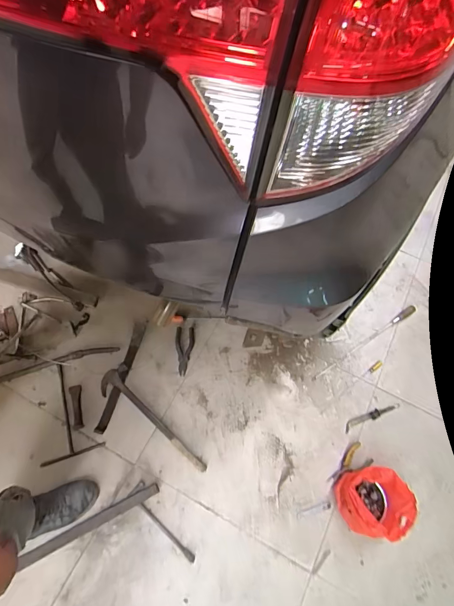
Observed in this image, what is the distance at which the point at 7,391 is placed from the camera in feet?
3.812

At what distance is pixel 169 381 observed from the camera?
1192 mm

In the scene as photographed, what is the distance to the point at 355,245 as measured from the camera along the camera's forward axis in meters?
0.602

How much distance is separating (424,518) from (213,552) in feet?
2.041

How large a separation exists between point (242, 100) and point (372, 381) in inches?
43.85

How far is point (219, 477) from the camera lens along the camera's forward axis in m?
1.084

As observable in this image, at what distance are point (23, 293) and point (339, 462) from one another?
1.224m

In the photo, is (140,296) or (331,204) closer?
(331,204)

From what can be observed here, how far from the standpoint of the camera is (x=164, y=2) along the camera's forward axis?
289mm

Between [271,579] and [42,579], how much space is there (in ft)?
2.007

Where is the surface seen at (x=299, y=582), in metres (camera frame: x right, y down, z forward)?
(0.198, 0.762, 0.970)

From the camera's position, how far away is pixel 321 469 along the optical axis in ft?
3.588

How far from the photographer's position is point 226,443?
112.6cm

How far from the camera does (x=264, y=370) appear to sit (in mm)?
1230

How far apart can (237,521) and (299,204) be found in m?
0.964

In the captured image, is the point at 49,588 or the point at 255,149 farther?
the point at 49,588

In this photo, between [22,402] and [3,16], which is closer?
[3,16]

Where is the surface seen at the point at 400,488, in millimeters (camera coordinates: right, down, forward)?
(500, 536, 1025)

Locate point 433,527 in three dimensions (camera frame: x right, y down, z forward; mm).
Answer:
(600, 653, 1032)

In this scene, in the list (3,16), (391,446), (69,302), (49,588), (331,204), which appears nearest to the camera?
(3,16)

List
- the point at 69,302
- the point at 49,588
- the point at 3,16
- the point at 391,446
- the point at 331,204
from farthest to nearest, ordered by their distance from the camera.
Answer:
the point at 69,302, the point at 391,446, the point at 49,588, the point at 331,204, the point at 3,16

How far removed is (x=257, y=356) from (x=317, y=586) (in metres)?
0.666

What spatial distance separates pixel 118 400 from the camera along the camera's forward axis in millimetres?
1157
